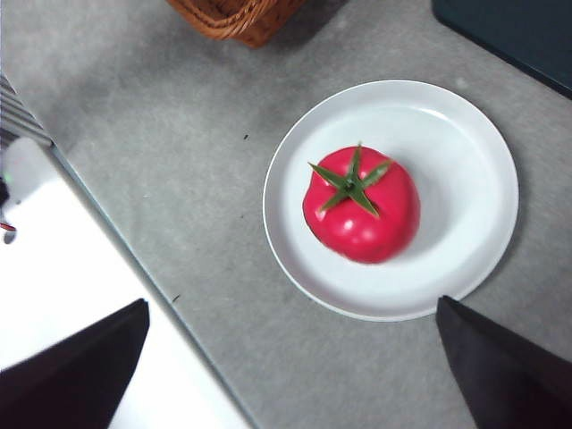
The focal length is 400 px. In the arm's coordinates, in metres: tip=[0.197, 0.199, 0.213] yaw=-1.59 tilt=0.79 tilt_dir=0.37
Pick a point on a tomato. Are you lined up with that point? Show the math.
Tomato: pixel (360, 206)
Going straight down, the gripper lands at: (386, 339)
Gap right in the image ≈ 0.000 m
Gap up in the image ≈ 0.078 m
Image right, in the arm's axes = (cos(yaw), sin(yaw)) = (cos(-1.59), sin(-1.59)) = (-0.019, -1.000)
Image up, in the arm's axes = (-sin(yaw), cos(yaw)) = (1.000, -0.019)
Move = gap right × image right + gap up × image up = 0.000 × (-0.019, -1.000) + 0.078 × (1.000, -0.019) = (0.078, -0.001) m
Goal = tip + move = (0.197, 0.199) + (0.078, -0.001) = (0.275, 0.198) m
Distance to move = √(0.078² + (-0.001)²) = 0.078 m
Lined up (within 0.02 m)? 0.078 ≥ 0.02, so no
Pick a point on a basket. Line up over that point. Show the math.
Basket: pixel (251, 21)
Going straight down, the gripper lands at: (386, 339)
Gap right in the image ≈ -0.083 m
Gap up in the image ≈ 0.248 m
Image right, in the arm's axes = (cos(yaw), sin(yaw)) = (cos(-1.59), sin(-1.59)) = (-0.019, -1.000)
Image up, in the arm's axes = (-sin(yaw), cos(yaw)) = (1.000, -0.019)
Move = gap right × image right + gap up × image up = -0.083 × (-0.019, -1.000) + 0.248 × (1.000, -0.019) = (0.250, 0.078) m
Goal = tip + move = (0.197, 0.199) + (0.250, 0.078) = (0.447, 0.277) m
Distance to move = √(0.250² + 0.078²) = 0.262 m
Lined up to begin with (within 0.02 m)? 0.262 ≥ 0.02, so no
